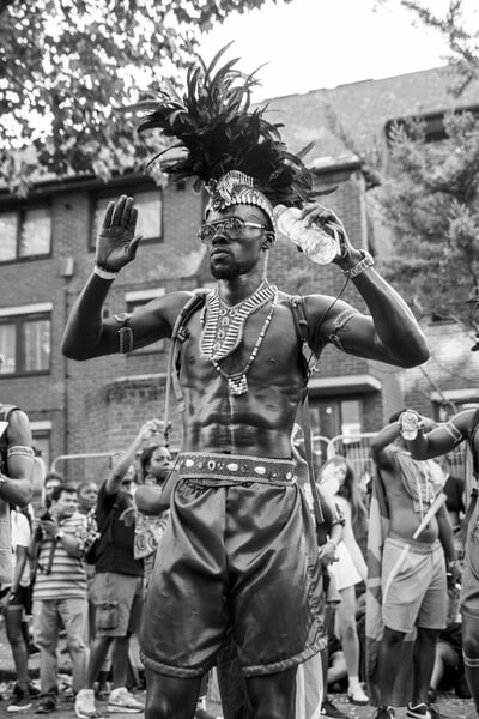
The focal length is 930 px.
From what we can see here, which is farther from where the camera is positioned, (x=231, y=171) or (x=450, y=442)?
(x=450, y=442)

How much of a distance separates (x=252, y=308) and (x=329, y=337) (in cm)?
31

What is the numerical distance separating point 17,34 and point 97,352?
8757mm

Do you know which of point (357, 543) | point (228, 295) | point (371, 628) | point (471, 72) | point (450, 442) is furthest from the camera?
point (471, 72)

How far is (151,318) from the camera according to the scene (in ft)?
11.6

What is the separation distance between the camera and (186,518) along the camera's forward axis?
3.05m

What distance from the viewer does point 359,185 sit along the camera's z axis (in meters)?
17.9

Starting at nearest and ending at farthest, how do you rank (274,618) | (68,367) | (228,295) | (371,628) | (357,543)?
1. (274,618)
2. (228,295)
3. (371,628)
4. (357,543)
5. (68,367)

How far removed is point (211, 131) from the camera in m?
3.52

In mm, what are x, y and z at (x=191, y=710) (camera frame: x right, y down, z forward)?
(-152, 1097, 2918)

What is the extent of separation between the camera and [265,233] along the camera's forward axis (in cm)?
348

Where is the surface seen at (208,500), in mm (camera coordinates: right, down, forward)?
(-101, 463, 3066)

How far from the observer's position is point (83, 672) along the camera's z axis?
27.6 ft

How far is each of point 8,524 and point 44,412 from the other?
671 inches

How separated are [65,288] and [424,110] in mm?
9182

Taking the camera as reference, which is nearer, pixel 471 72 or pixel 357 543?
pixel 357 543

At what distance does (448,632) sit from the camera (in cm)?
870

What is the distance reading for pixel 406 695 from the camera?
694 cm

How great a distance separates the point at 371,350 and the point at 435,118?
54.2 ft

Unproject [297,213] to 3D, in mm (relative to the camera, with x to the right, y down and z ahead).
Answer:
(194, -485, 3104)

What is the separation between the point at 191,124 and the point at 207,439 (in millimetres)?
1216

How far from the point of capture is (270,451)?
10.4ft

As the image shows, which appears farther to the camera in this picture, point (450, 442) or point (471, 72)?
point (471, 72)
